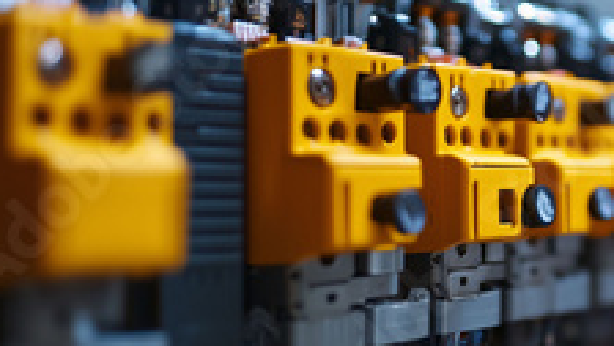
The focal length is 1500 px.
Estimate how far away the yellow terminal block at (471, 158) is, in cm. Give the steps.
Endpoints: (460, 62), (460, 246)
Real size ≈ 4.2 cm
Apparent size = 246 - 62 = 184 px
Depth = focal length × real size / apparent size = 1500 × 4.2 / 184 = 34.2 cm
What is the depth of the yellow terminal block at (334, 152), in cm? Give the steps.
Endpoints: (326, 42), (326, 257)
Real size ≈ 4.4 cm
Apparent size = 257 - 42 = 215 px
Depth = focal length × real size / apparent size = 1500 × 4.4 / 215 = 30.7 cm
